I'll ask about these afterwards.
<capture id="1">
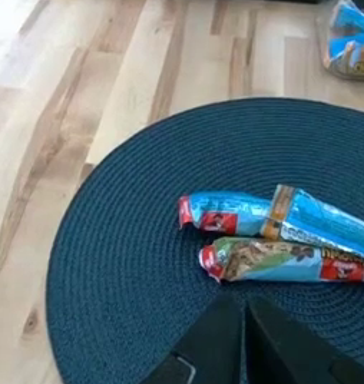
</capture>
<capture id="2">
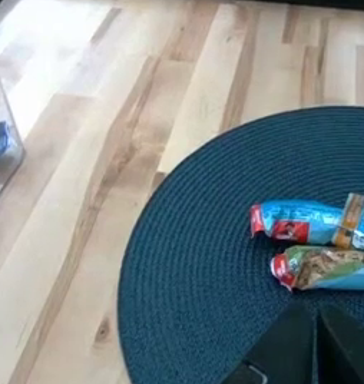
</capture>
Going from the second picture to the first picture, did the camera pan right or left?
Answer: right
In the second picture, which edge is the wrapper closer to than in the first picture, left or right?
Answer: right
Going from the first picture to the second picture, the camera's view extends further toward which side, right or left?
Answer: left
